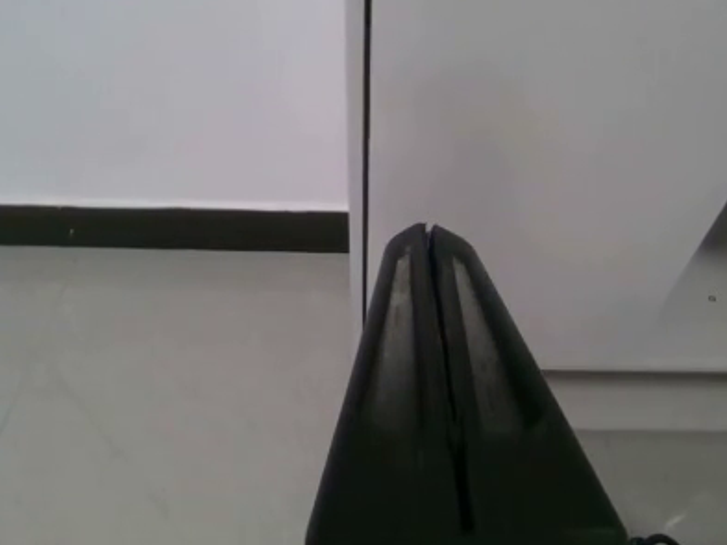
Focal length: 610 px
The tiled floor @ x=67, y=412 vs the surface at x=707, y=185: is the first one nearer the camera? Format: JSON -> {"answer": false}
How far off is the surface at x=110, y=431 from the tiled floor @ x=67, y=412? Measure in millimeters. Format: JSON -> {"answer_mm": 57}
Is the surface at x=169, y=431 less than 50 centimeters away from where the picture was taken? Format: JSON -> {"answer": false}
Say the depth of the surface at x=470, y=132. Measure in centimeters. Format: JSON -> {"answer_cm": 37}
